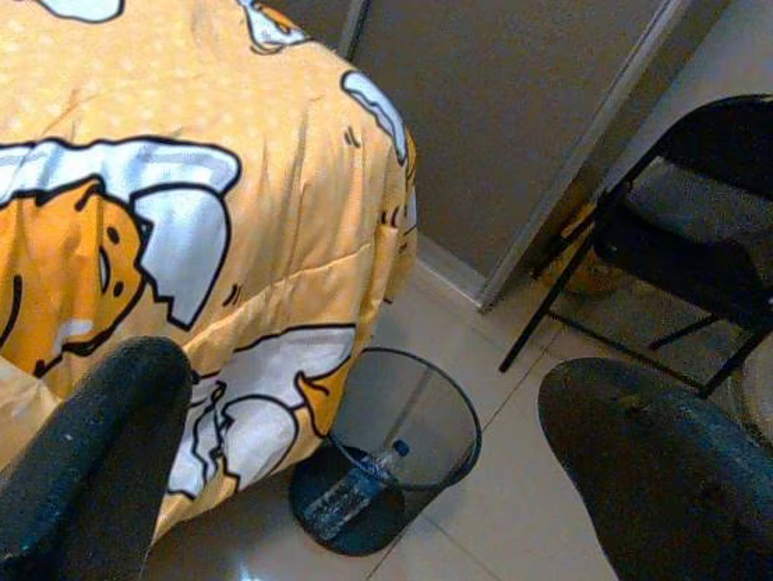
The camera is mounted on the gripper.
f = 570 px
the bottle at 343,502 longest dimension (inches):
8
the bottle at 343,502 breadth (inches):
2
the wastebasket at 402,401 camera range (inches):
36
